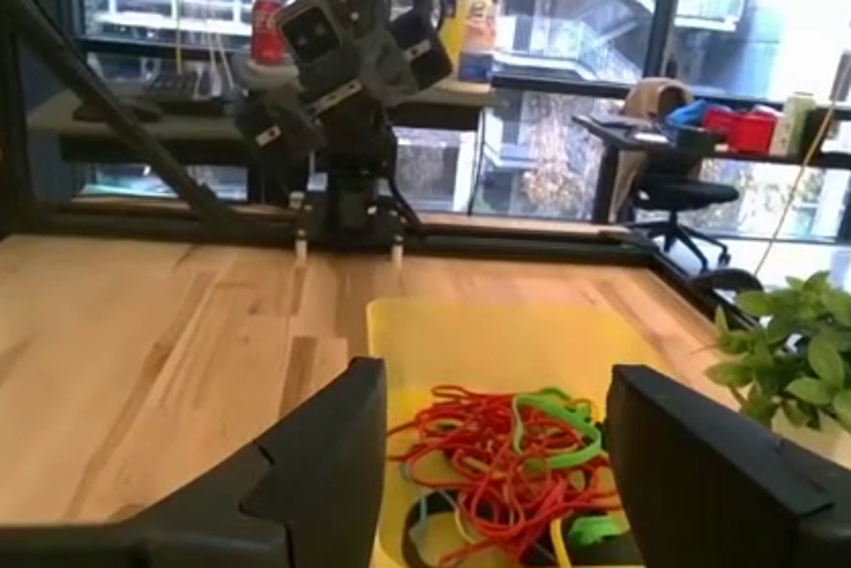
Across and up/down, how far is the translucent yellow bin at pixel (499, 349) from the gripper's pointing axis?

It's 3.1 cm to the right and 16.9 cm down.

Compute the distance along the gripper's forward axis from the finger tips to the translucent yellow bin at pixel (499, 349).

About 33.6 cm, forward only.

